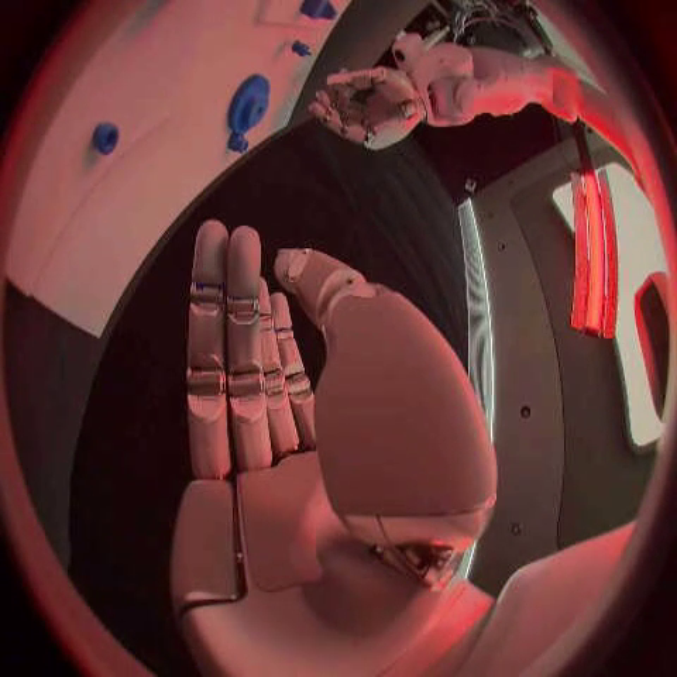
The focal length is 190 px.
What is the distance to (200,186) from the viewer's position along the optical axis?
0.574 feet

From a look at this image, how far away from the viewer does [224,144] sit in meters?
0.164

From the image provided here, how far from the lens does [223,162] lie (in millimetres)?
187

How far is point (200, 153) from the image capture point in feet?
0.446
